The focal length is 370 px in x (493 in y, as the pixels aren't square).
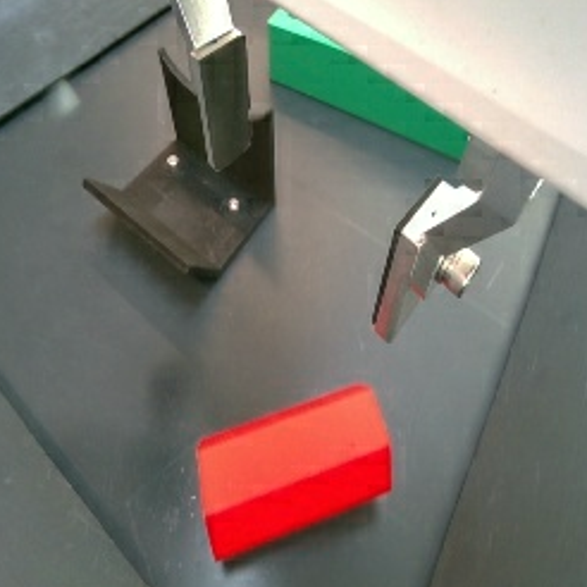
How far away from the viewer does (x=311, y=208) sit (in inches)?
13.30

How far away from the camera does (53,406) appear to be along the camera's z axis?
0.252m

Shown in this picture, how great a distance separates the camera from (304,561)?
21.4 centimetres

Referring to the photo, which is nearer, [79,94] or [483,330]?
[483,330]

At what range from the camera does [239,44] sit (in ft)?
0.484

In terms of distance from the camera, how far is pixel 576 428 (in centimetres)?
20.4

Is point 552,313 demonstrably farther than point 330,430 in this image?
Yes

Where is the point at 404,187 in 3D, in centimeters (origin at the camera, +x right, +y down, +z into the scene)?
(10.4, -7.5, 35.2)

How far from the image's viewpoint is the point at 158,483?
0.232 m

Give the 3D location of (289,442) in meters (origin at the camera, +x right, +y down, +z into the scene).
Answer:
(-0.002, 0.060, 0.198)

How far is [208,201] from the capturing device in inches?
13.03

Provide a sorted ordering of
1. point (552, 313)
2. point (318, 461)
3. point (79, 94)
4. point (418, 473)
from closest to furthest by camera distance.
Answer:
point (318, 461)
point (418, 473)
point (552, 313)
point (79, 94)

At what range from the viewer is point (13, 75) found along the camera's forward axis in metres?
0.388

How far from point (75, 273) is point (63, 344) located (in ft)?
0.169

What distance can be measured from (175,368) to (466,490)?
0.654 feet

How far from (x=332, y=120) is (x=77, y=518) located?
1.126 feet

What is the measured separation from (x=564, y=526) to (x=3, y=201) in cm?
45.5

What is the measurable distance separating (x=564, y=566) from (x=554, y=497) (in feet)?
0.089

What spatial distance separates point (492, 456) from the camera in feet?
0.739

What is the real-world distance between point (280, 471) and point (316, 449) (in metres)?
0.021

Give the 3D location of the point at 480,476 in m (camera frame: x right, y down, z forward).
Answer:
(0.112, 0.082, 0.223)

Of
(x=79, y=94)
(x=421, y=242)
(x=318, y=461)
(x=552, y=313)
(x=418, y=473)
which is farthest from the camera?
(x=79, y=94)

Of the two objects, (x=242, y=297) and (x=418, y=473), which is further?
(x=242, y=297)
